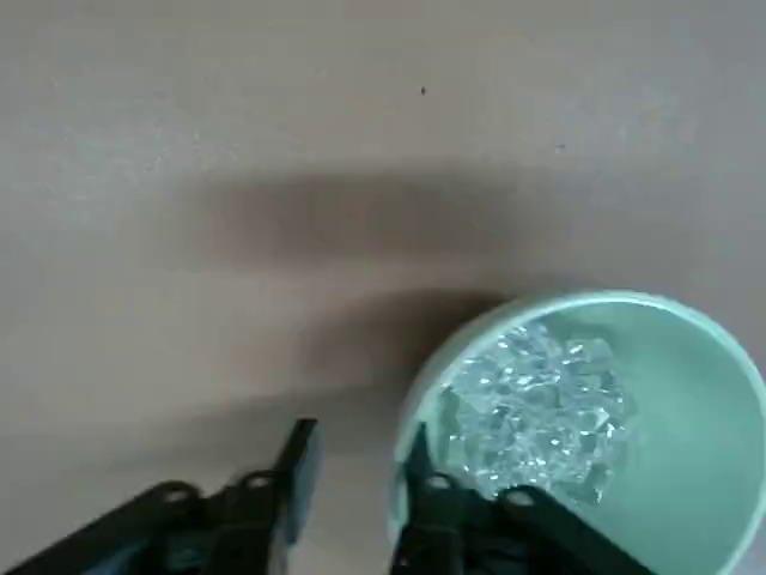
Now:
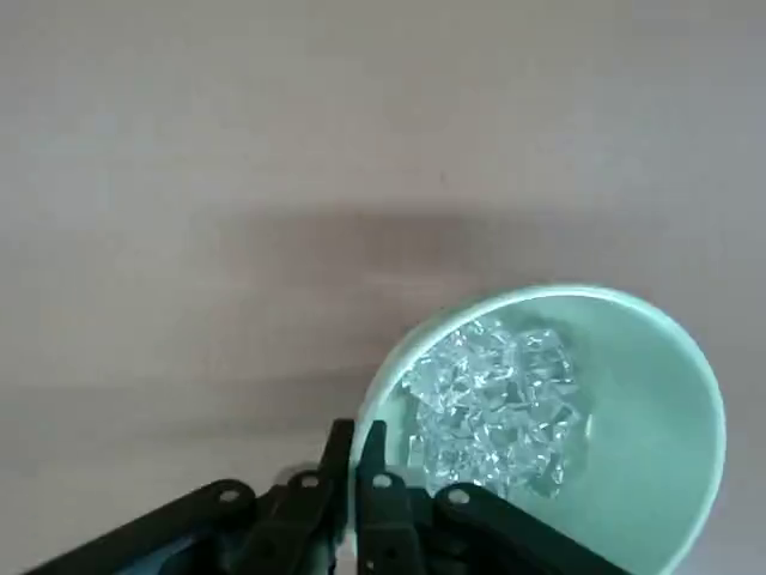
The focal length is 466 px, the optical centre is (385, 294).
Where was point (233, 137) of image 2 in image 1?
[125, 54]
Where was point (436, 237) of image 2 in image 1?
[423, 175]
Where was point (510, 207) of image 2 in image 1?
[519, 126]
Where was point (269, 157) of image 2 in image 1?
[181, 80]
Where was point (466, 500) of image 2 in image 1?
on the gripper
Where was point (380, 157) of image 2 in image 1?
[335, 69]
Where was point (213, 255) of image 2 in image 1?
[120, 226]
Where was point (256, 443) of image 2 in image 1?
[214, 470]
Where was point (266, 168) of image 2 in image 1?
[177, 96]
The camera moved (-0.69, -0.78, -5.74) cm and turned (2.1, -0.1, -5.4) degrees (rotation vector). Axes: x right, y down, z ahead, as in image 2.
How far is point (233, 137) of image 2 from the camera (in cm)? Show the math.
Same point in image 1: (125, 54)
Lens distortion: small
With the camera's turn undone = (125, 54) rotated by (-2.1, 0.1, 5.4) degrees = (153, 53)
Parallax in y = 53 - 137 = -84 px
Pixels from centre = 53 - 294 = -241 px
Depth = (focal length * move down - pixels from centre * move ahead) / parallax = (466 * (-0.78) - (-241) * (-5.74)) / (-84) = (-363.48 - 1383.34) / (-84) = -1746.82 / (-84) = 20.8 cm
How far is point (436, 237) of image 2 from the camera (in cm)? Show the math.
Same point in image 1: (423, 175)
Lens distortion: small
With the camera's turn undone = (423, 175) rotated by (-2.1, 0.1, 5.4) degrees = (434, 197)
Parallax in y = 197 - 237 = -40 px
Pixels from centre = 197 - 294 = -97 px
Depth = (focal length * move down - pixels from centre * move ahead) / parallax = (466 * (-0.78) - (-97) * (-5.74)) / (-40) = (-363.48 - 556.78) / (-40) = -920.26 / (-40) = 23.0 cm
